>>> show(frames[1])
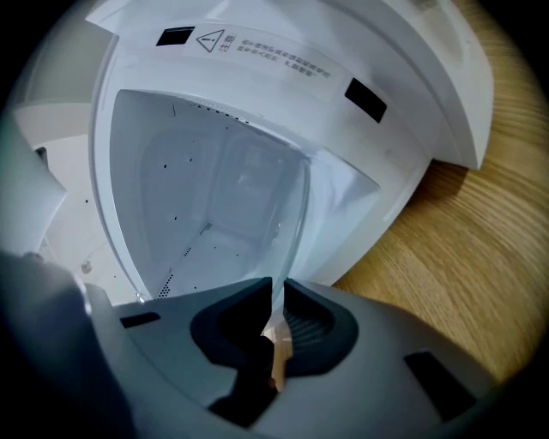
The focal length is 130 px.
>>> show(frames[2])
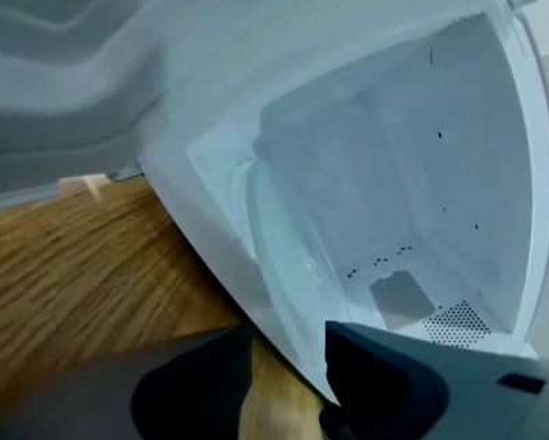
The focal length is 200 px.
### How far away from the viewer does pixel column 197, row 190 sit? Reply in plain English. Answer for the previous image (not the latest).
25.1 centimeters or so.

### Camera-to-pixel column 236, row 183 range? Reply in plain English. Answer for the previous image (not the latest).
Close to 30.3 centimeters.

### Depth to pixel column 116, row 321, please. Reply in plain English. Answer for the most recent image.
It's roughly 7.0 centimeters from the lens.

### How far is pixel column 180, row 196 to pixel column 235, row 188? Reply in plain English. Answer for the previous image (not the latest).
Just about 13.2 centimeters.

